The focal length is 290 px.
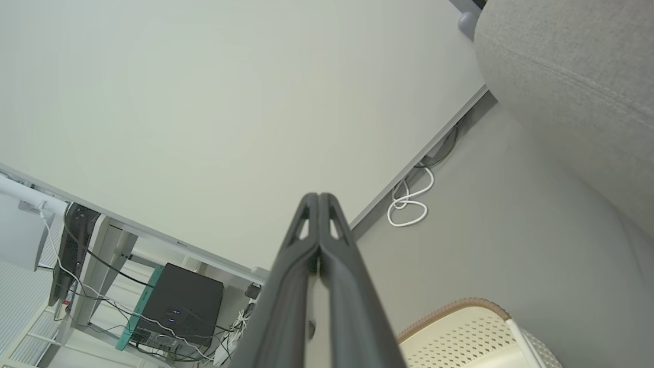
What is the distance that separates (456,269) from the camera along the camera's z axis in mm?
627

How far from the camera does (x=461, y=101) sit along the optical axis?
73.0 centimetres

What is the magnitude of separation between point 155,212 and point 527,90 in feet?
3.088

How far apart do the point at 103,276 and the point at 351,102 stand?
1176mm

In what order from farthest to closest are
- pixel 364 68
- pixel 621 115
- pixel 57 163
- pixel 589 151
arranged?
pixel 57 163 → pixel 364 68 → pixel 589 151 → pixel 621 115

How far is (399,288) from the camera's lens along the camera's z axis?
0.740 metres

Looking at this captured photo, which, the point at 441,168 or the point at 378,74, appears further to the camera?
the point at 441,168

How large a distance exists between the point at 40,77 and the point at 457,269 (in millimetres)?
1035

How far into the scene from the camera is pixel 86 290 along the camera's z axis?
3.554 ft

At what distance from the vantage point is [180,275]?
6.906 feet

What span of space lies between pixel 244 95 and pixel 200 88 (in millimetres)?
102

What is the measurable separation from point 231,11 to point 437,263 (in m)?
0.715

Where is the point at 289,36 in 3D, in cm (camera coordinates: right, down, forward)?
(-8.2, -31.9, 62.2)

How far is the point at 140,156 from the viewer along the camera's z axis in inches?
29.60

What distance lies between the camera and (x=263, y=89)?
2.230 feet

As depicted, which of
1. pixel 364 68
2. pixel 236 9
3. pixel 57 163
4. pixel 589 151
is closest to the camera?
pixel 589 151

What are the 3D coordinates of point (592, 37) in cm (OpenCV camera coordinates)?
(19.9, -11.0, 21.0)

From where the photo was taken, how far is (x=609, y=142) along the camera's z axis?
0.674ft

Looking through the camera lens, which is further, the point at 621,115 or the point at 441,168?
the point at 441,168

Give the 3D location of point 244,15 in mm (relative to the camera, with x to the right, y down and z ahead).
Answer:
(-171, -350, 592)

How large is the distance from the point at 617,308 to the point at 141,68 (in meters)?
0.960

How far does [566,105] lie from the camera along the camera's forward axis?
0.239 m

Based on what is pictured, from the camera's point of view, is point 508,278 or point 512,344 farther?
point 508,278
